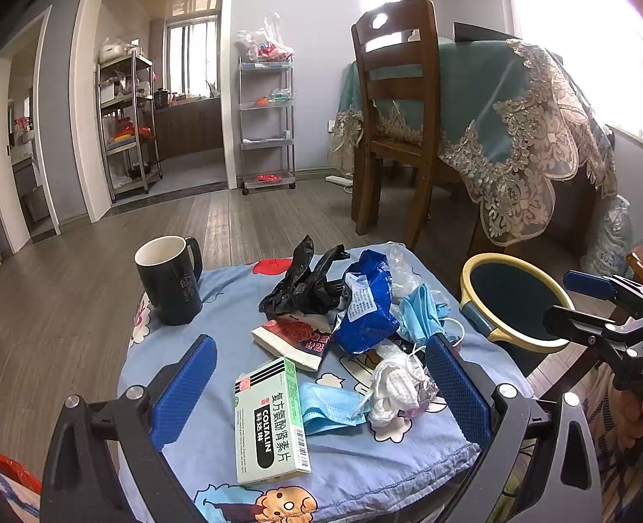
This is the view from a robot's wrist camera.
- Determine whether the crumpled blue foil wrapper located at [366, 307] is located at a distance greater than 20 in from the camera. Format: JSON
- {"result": false}
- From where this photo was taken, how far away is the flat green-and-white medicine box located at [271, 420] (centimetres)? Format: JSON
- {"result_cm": 20.0}
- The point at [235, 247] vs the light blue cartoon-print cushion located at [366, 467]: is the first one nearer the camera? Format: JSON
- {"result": false}
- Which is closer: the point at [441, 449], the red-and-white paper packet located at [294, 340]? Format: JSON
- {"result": "point at [441, 449]"}
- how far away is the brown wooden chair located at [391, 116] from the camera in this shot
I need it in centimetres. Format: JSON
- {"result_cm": 75.6}
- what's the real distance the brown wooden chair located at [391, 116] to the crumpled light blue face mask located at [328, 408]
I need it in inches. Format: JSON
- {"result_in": 33.7}
